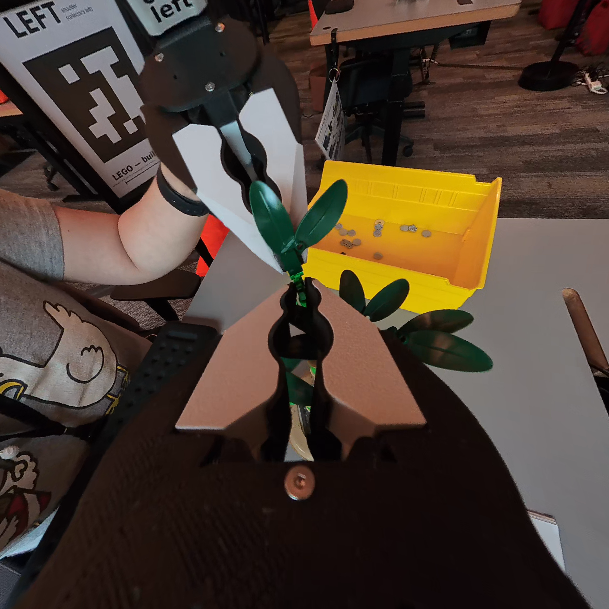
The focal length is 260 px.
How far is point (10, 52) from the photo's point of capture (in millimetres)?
361

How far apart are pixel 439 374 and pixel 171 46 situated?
0.398m

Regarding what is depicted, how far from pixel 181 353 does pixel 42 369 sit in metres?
0.147

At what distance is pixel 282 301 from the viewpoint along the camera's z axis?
0.114 metres

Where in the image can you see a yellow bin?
(415, 295)

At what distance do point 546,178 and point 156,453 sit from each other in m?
2.204

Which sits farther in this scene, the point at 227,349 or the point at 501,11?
the point at 501,11

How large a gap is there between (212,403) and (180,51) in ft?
0.663

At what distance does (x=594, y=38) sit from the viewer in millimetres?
2158

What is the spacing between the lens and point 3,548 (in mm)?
266

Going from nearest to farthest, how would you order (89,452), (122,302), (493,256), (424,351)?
(424,351) < (89,452) < (493,256) < (122,302)

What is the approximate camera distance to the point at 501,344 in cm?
34.1

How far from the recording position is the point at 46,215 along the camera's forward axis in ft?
1.032

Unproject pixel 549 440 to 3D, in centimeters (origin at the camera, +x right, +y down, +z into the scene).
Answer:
(26.7, 14.8, 27.8)

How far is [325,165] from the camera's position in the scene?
0.471 meters

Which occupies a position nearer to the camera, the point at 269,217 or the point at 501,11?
the point at 269,217

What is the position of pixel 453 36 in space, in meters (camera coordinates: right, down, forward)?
(0.650, -1.164, 1.112)

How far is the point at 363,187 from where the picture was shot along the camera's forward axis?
0.469 metres
